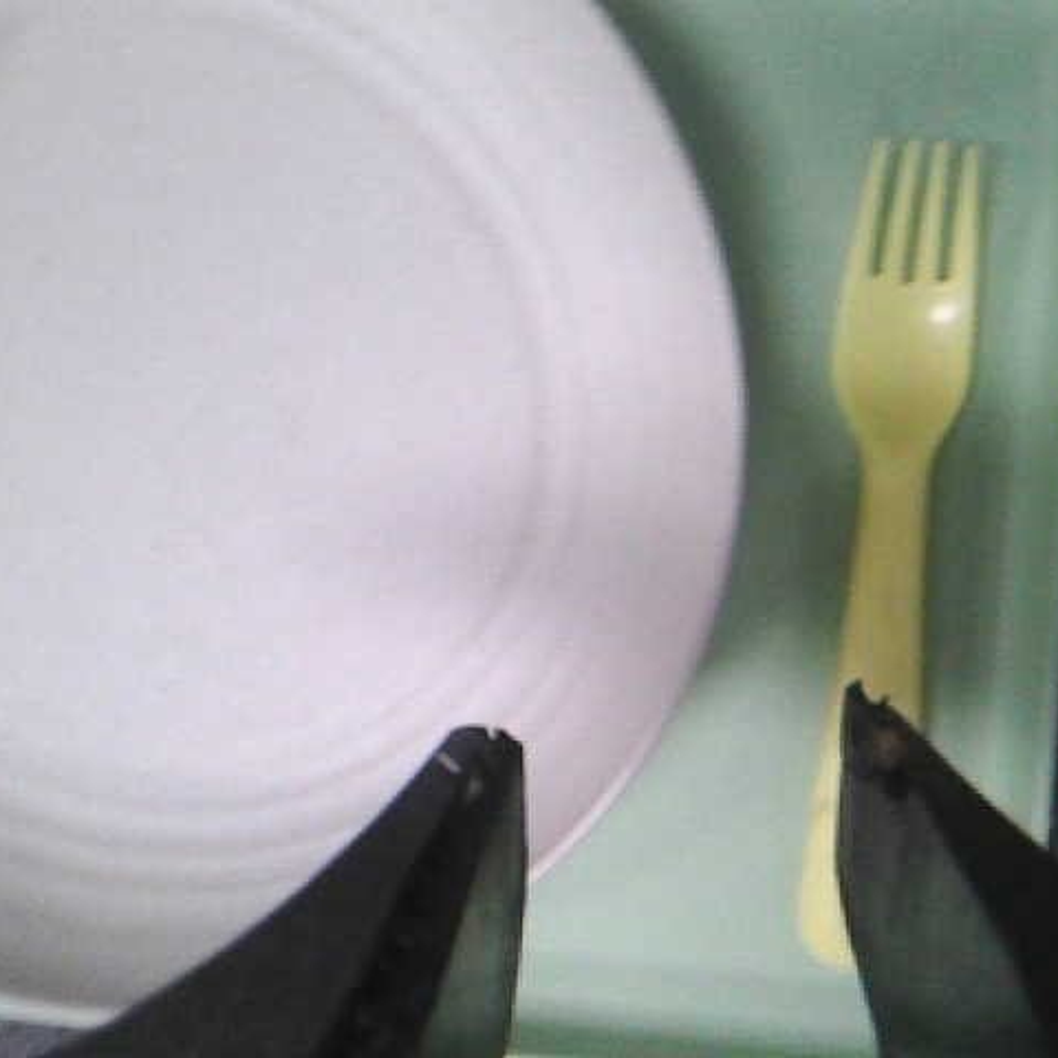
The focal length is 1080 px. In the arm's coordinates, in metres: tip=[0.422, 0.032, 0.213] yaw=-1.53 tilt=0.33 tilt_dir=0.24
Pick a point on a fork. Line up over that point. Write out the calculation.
Fork: pixel (904, 336)
Spot straight below the gripper: (710, 648)
Offset right in the image ≈ 0.038 m
Offset up in the image ≈ 0.058 m
Image right, in the arm's axes = (cos(yaw), sin(yaw)) = (cos(-1.53), sin(-1.53)) = (0.041, -0.999)
Image up, in the arm's axes = (-sin(yaw), cos(yaw)) = (0.999, 0.041)
Move = offset right × image right + offset up × image up = 0.038 × (0.041, -0.999) + 0.058 × (0.999, 0.041) = (0.059, -0.036) m
Target = tip + move = (0.422, 0.032) + (0.059, -0.036) = (0.481, -0.004) m
Length of the move = √(0.059² + (-0.036)²) = 0.069 m
Lined up to begin with (within 0.02 m)? 0.069 ≥ 0.02, so no
